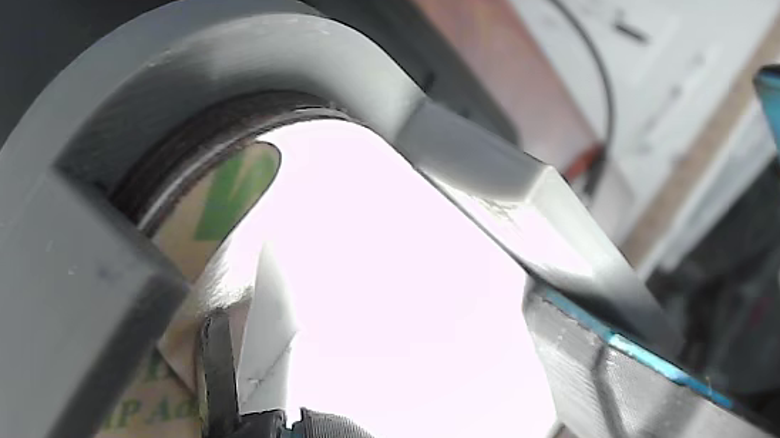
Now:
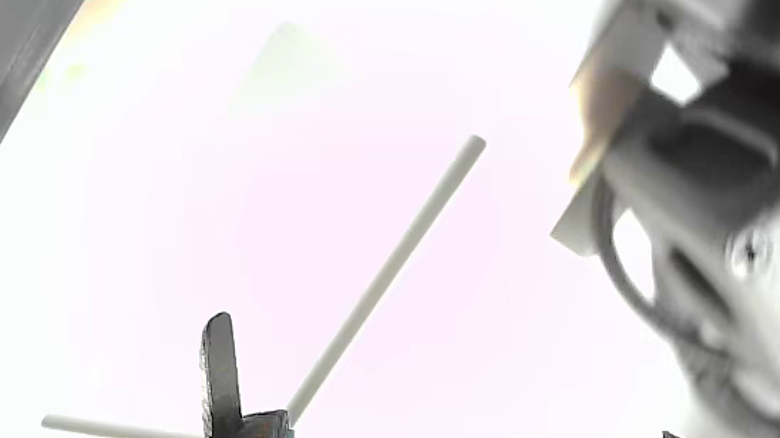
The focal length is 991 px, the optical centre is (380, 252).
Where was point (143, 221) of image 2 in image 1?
out of view
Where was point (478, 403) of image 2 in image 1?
out of view
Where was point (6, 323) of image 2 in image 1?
out of view
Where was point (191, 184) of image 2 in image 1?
out of view
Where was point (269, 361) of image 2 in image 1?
out of view
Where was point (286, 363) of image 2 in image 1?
out of view
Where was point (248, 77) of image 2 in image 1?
out of view
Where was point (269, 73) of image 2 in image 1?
out of view
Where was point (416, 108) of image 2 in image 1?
out of view
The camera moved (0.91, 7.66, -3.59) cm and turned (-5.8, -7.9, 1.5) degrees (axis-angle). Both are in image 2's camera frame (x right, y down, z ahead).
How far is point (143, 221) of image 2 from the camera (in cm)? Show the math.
Match in image 1: out of view, so can't triangulate
Depth ≈ 18.3 cm
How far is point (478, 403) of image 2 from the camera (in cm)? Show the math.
Match in image 1: out of view, so can't triangulate
Depth ≈ 29.9 cm
